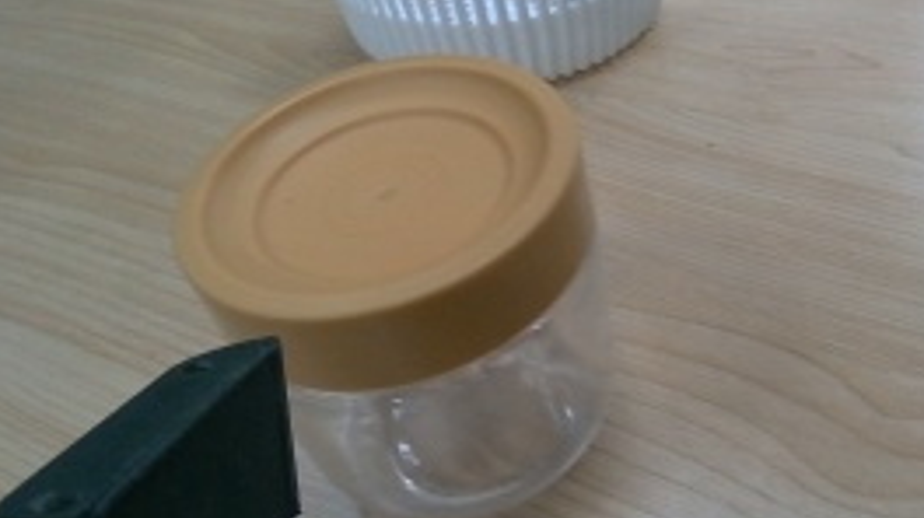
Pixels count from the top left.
The tan plastic lid less wide than 5 cm?
No

